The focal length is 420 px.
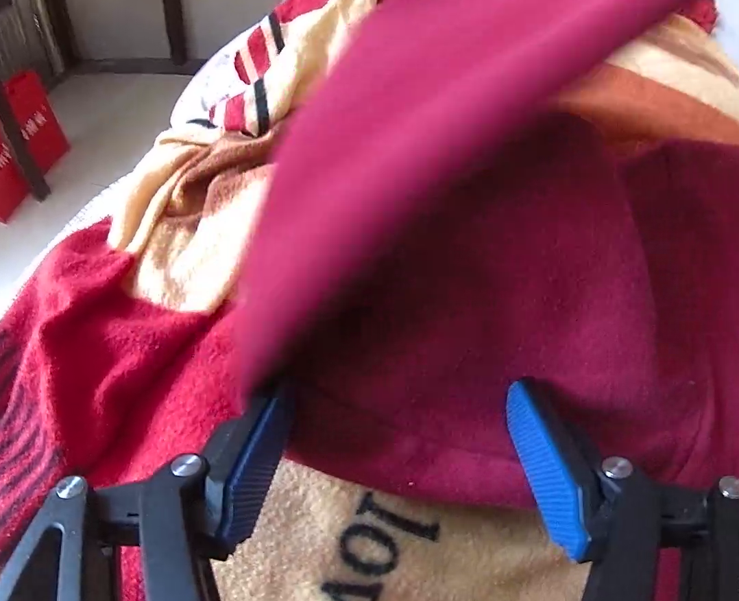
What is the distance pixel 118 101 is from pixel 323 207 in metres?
1.647

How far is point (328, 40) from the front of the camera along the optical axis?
0.206 m

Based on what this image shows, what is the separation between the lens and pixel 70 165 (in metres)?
1.056

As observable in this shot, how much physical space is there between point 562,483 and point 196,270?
0.134 metres

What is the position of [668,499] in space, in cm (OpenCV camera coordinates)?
(6.0, 4.2, 6.3)

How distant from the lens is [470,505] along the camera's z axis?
0.114m

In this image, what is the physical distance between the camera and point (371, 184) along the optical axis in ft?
0.284

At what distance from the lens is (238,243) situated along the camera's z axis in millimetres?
150

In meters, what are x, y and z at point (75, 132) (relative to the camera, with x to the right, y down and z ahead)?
(-1.074, -0.575, 1.152)

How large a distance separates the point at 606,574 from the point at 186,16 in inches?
69.15

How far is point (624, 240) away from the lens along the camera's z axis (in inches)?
4.17

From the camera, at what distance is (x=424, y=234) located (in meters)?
0.119

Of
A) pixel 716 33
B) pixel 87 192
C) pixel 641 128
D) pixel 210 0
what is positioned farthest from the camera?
pixel 210 0

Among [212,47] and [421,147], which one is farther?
[212,47]

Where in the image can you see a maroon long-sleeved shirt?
[725,327]

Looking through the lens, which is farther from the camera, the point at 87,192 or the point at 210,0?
the point at 210,0

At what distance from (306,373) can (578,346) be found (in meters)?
0.078

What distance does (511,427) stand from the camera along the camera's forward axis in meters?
0.106
